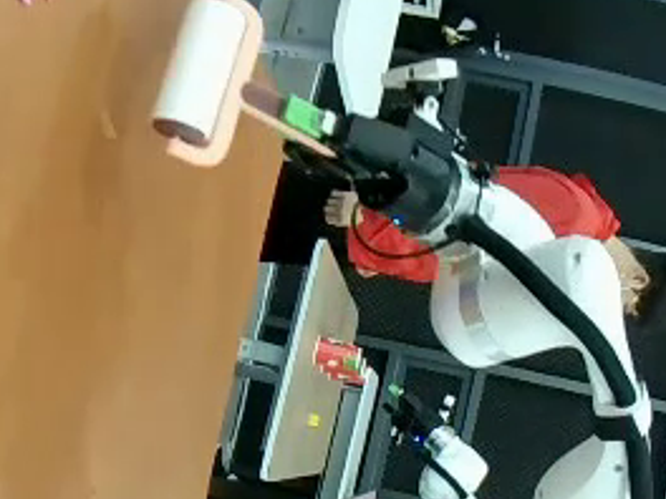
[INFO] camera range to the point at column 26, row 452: 61.9cm
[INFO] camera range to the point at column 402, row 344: 381.3cm
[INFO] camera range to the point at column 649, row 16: 403.1cm
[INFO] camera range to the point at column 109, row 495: 80.5cm
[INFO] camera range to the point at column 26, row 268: 57.9cm
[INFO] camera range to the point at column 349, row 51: 138.6cm
